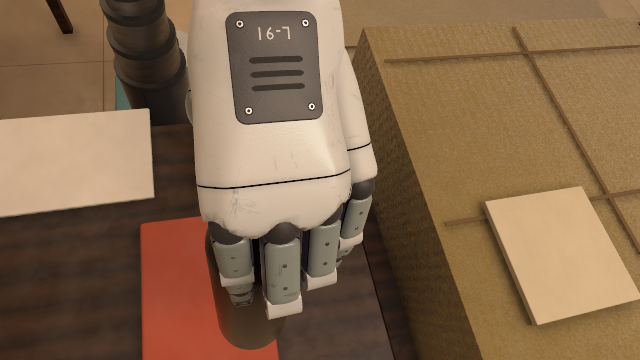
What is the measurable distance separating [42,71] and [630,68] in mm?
1984

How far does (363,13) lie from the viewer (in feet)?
6.289

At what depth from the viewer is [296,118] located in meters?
0.155

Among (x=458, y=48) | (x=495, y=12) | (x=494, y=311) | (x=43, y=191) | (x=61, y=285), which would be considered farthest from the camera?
(x=495, y=12)

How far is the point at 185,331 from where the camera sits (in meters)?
0.624

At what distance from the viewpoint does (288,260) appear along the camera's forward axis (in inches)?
6.73

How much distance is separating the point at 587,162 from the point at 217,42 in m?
1.109

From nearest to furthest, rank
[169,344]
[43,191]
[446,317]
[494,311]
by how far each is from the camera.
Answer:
[169,344] < [43,191] < [494,311] < [446,317]

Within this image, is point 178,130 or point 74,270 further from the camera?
point 178,130

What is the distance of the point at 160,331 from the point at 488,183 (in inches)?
29.02

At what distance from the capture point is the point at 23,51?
60.55 inches

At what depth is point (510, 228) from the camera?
0.855 metres

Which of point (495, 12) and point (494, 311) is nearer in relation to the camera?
point (494, 311)

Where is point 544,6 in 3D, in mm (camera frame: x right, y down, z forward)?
(1207, -933, 2175)

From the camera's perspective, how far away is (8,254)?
2.164 ft

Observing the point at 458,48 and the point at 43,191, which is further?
the point at 458,48

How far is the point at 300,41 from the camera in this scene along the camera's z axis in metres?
0.152

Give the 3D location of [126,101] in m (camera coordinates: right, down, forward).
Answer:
(-0.603, -0.245, 1.261)

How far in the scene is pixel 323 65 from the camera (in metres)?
0.160

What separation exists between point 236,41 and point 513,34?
4.107ft

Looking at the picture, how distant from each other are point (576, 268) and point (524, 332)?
0.183 m

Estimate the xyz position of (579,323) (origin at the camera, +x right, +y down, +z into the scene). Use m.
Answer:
(0.520, 0.287, 0.811)

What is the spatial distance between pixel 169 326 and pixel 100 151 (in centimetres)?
35.8
